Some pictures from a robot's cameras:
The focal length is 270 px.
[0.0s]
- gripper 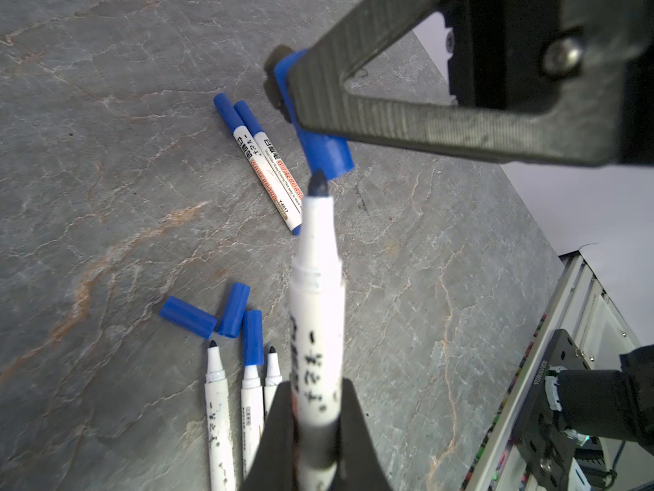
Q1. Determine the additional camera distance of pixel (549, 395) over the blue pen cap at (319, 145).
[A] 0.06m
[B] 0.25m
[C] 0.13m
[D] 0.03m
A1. B

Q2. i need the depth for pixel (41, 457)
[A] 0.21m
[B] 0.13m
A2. B

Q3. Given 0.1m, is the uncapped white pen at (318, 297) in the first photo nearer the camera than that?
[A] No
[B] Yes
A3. B

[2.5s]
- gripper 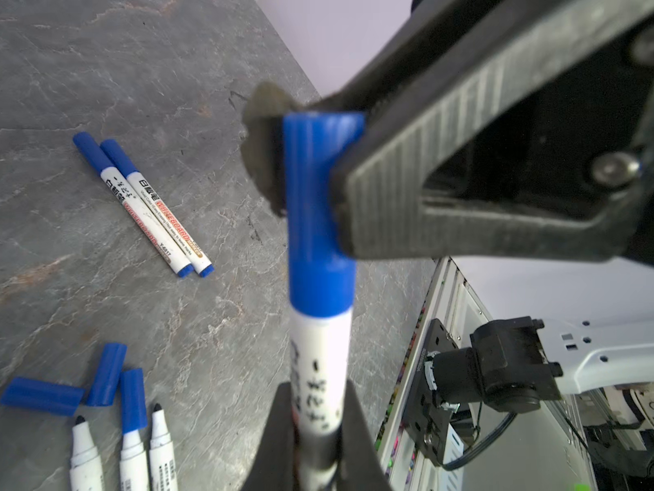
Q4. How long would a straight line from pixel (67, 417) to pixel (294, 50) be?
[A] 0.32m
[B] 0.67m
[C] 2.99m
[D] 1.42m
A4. B

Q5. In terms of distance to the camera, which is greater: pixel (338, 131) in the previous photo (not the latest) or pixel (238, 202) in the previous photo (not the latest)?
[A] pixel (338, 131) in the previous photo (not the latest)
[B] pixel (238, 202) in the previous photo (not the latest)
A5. B

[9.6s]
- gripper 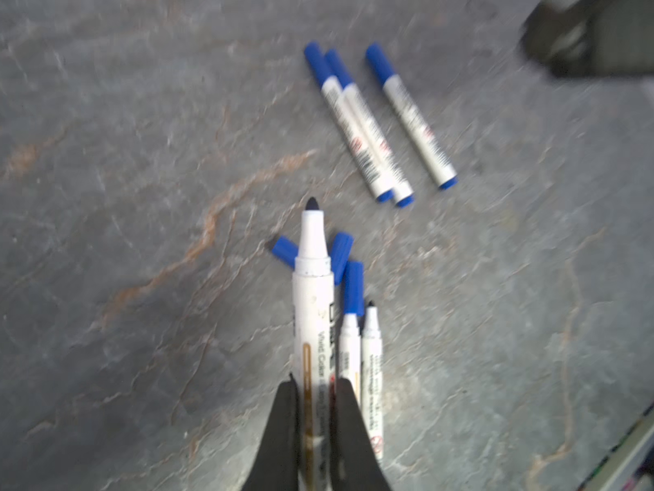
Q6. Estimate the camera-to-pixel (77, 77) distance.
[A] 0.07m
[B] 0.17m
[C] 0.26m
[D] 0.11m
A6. B

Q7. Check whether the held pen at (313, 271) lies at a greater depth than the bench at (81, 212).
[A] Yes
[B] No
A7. B

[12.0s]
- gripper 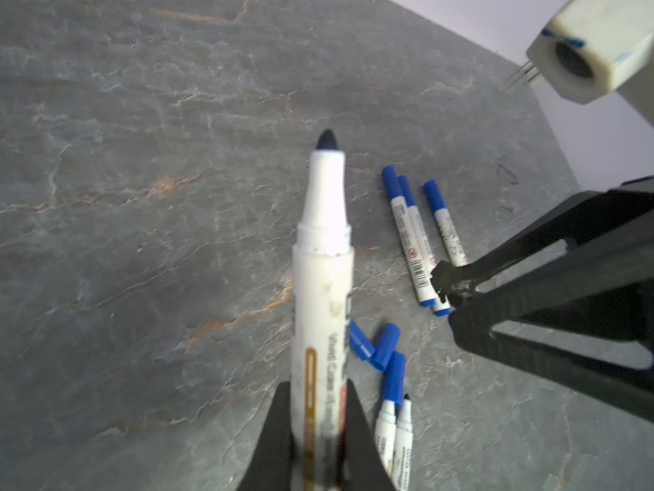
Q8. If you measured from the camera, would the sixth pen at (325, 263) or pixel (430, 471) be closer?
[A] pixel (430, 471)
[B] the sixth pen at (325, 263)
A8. B

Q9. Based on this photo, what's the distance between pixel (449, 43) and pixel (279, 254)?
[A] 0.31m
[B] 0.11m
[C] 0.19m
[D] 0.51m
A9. D

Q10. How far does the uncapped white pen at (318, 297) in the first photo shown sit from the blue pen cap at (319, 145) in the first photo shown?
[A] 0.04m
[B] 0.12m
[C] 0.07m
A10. A

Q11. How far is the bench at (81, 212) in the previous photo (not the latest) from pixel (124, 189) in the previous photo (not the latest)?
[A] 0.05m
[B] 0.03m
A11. B

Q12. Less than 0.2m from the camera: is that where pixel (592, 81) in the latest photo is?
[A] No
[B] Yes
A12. B

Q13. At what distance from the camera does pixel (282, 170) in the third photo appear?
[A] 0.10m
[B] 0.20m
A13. B

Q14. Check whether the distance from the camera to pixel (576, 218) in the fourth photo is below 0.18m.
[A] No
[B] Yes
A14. B

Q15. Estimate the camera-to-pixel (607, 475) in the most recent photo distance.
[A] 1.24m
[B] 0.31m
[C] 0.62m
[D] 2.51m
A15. B

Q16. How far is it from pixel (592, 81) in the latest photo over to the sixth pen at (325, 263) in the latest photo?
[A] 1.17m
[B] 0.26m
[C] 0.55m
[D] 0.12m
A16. D

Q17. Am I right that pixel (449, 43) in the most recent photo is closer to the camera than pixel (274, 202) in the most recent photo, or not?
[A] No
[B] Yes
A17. A

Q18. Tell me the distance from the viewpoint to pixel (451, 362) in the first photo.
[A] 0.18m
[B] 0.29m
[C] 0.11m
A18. B

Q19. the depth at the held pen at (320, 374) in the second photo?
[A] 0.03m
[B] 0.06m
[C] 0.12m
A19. B

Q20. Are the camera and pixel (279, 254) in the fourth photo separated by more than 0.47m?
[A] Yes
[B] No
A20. B

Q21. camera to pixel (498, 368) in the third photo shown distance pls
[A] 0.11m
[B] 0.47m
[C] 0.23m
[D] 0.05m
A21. C

